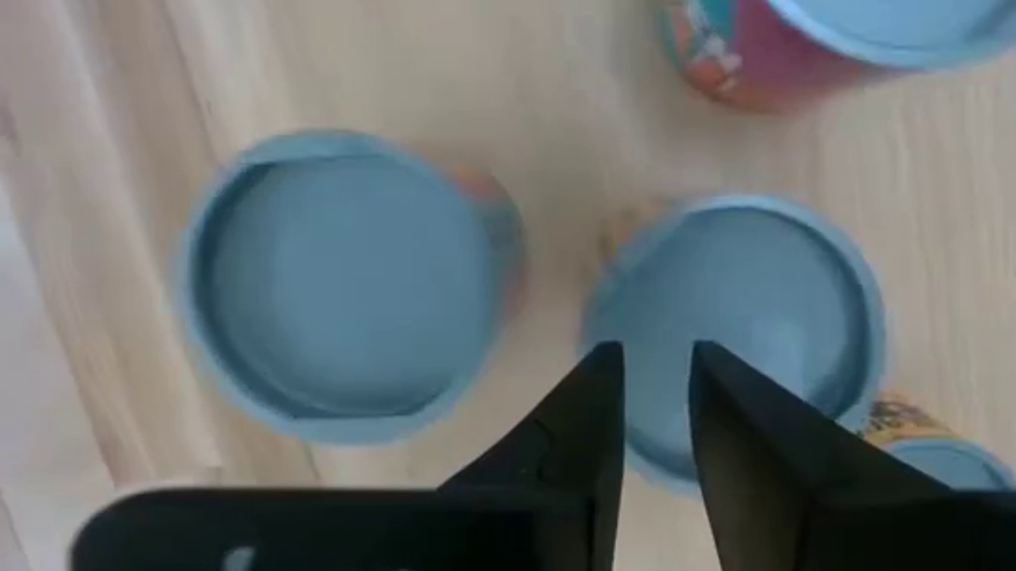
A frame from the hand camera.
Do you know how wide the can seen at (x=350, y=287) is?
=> Approx. 6.8 centimetres.
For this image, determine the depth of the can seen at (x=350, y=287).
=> Approx. 13.8 centimetres.
